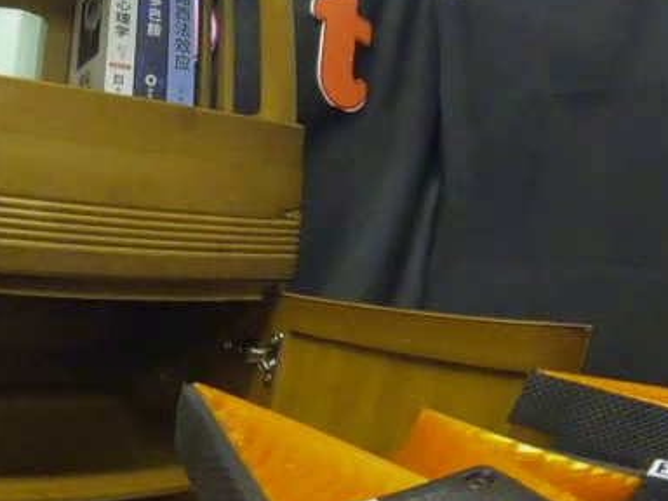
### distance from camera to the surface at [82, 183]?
32.6 cm or so.

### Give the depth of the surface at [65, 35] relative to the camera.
I'd estimate 61.4 cm.

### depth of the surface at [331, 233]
The depth is 108.5 cm.

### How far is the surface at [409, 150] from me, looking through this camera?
Its depth is about 122.2 cm.

